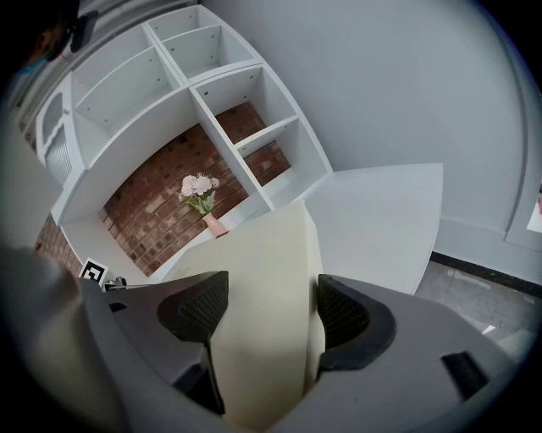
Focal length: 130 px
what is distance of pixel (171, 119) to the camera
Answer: 32.9 centimeters
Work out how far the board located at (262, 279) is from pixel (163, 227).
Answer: 71.2 centimeters
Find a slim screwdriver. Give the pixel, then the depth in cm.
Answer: not in this picture
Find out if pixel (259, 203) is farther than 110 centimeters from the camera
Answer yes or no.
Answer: no
